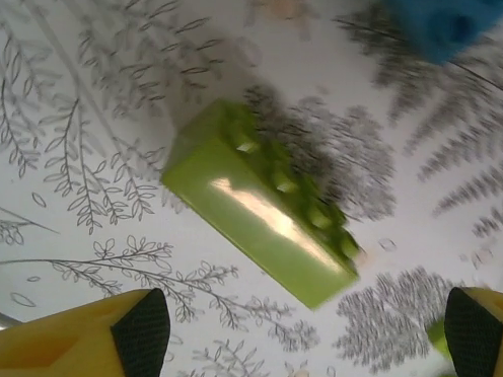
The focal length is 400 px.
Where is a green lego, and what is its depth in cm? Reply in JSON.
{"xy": [234, 176], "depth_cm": 9.9}
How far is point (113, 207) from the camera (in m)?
0.133
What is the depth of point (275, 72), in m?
0.121
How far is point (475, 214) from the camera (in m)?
0.156
